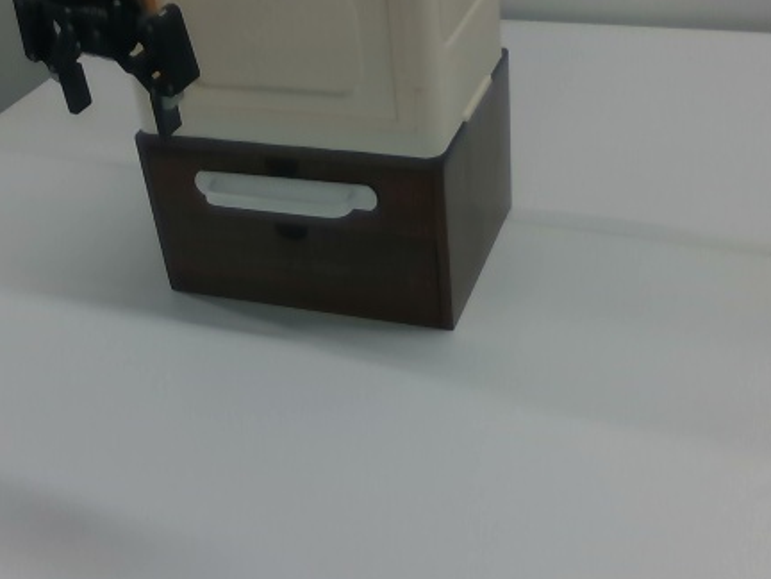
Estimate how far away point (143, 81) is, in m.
0.803
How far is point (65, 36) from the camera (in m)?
0.809
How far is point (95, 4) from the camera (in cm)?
76.0
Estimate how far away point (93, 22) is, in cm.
79.4
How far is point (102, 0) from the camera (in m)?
0.761
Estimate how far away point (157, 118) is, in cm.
82.2
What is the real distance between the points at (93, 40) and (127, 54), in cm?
2.7
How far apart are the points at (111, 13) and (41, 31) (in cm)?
9.1
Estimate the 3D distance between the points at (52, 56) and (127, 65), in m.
0.082
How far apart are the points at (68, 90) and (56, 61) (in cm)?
2.7
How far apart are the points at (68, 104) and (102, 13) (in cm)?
11.0
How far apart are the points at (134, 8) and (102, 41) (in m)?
0.034
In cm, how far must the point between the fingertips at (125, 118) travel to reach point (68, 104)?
4.9
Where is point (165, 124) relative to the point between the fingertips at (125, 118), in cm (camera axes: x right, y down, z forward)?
3.5, 0.8, -3.5
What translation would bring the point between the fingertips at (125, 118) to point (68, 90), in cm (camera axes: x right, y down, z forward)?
-4.5, -2.3, -0.1
